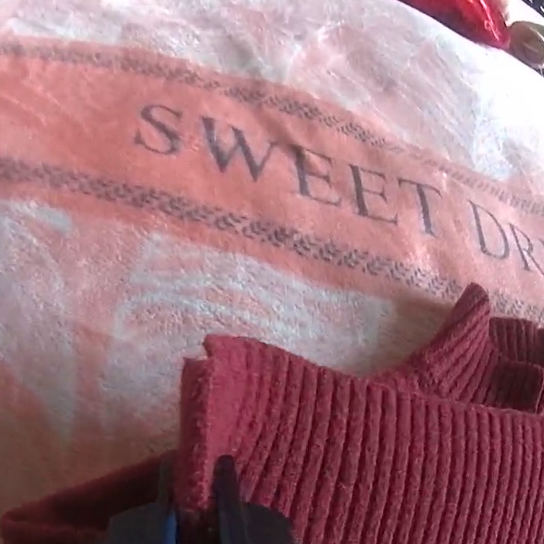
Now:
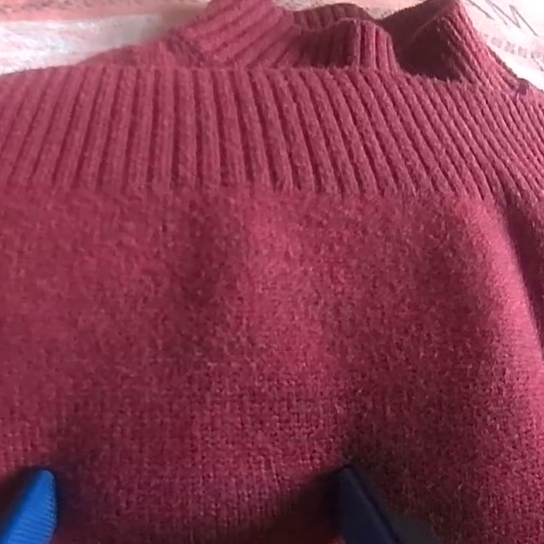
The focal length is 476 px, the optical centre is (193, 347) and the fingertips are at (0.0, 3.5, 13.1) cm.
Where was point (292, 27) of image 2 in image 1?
[493, 352]
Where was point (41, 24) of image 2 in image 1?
[284, 277]
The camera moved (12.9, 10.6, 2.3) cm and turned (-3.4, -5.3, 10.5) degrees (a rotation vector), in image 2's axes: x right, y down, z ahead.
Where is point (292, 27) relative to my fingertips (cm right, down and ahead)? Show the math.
In image 1: (493, 352)
Lens distortion: too large to triangulate
Depth ≈ 17.7 cm
Right of the camera ≈ 4.5 cm
Down from the camera ≈ -14.5 cm
From the fingertips = (right, down, depth) − fingertips = (4.5, -14.5, 17.7) − (0.0, 3.5, 13.1) = (4.5, -18.0, 4.6) cm
If I closed now, would that point be between the fingertips? no
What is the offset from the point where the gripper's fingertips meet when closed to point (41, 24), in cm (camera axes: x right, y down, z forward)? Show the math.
In image 1: (284, 277)
Lens distortion: too large to triangulate
Depth ≈ 18.6 cm
Right of the camera ≈ -7.5 cm
Down from the camera ≈ -15.9 cm
From the fingertips = (right, down, depth) − fingertips = (-7.5, -15.9, 18.6) − (0.0, 3.5, 13.1) = (-7.5, -19.4, 5.5) cm
If I closed now, would that point be between the fingertips? no
